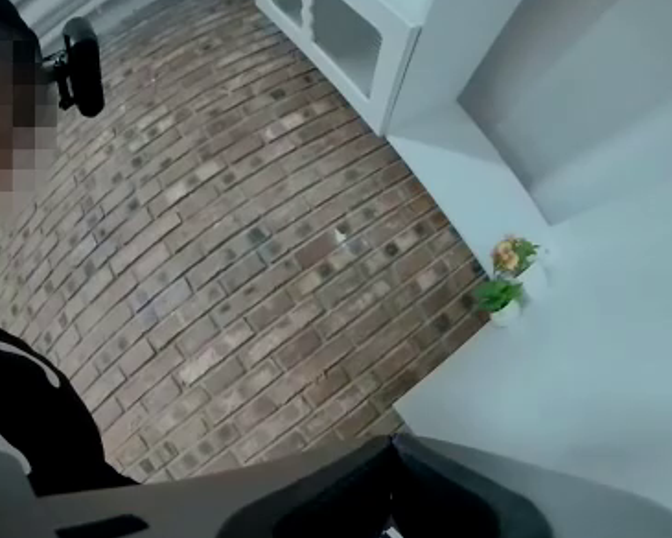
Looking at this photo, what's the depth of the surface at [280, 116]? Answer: Around 0.784 metres.
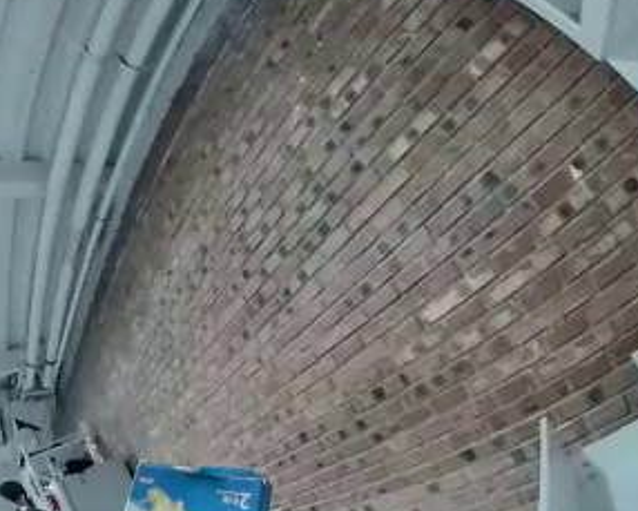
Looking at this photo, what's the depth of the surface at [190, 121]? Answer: Around 1.501 metres.
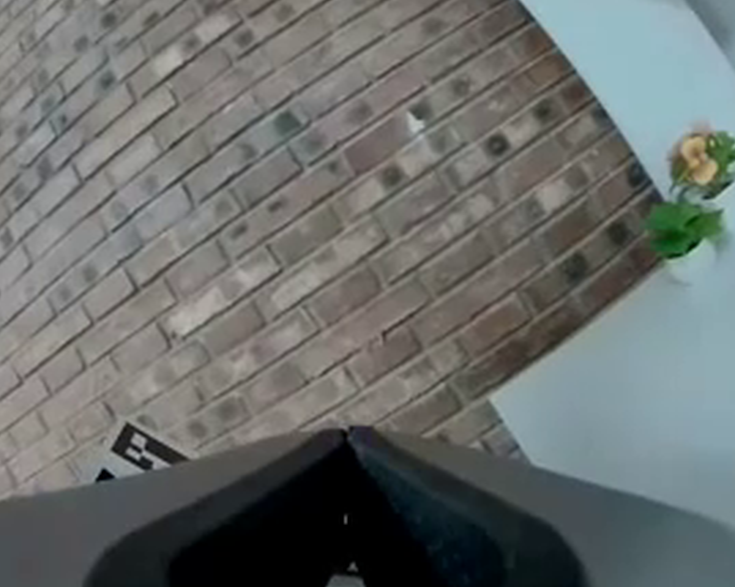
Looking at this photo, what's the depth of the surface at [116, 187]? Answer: Around 0.656 metres.
